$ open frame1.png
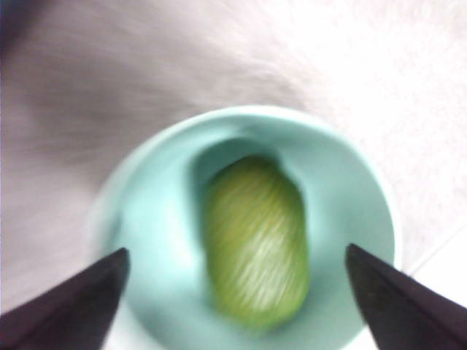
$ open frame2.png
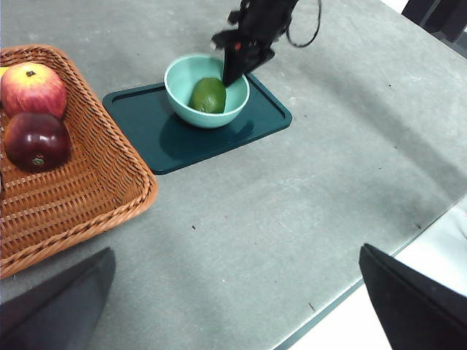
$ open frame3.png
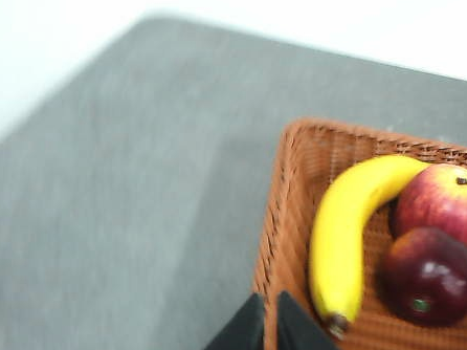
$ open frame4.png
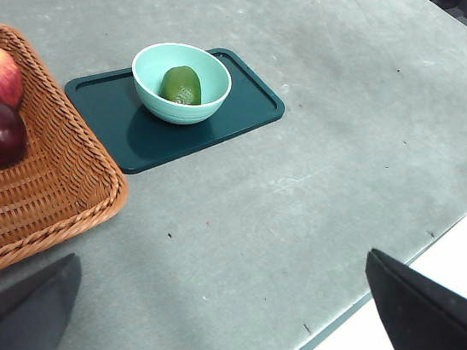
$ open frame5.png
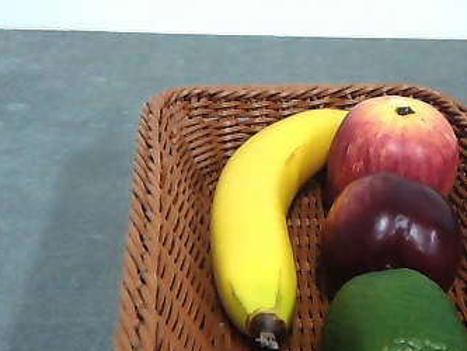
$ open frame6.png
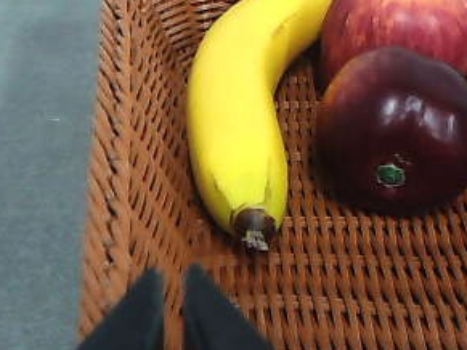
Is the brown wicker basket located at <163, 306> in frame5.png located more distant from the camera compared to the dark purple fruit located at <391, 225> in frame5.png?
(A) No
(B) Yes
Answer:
A
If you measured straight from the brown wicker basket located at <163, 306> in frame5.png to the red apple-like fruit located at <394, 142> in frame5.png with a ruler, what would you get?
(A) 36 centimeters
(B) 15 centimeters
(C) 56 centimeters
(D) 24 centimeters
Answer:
B
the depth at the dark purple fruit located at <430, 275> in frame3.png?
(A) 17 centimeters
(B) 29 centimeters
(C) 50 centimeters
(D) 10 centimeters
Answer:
B
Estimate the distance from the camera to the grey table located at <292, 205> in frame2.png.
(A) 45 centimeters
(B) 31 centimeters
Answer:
A
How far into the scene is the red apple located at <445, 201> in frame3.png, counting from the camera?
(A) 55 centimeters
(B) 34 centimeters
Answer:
B
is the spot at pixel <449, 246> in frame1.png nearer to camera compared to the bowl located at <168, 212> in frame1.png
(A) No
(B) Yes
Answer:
A
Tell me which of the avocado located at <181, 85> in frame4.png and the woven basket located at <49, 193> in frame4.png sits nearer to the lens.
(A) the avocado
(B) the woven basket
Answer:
B
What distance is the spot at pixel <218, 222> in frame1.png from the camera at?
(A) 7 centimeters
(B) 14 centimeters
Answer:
B
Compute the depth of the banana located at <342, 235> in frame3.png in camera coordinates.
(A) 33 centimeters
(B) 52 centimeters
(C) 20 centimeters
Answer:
A
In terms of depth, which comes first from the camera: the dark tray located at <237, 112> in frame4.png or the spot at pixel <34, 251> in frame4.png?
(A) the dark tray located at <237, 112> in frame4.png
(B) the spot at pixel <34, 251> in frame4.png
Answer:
B
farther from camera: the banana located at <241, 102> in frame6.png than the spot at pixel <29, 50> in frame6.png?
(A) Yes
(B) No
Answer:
B
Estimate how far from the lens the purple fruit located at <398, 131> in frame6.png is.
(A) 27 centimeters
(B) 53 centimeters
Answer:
A
